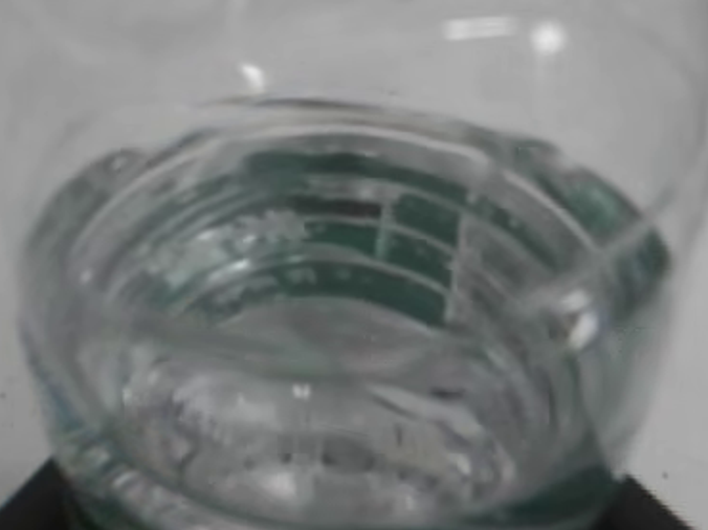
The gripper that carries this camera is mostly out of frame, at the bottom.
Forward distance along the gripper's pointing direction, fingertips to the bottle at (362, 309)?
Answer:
Approximately 80 millimetres.
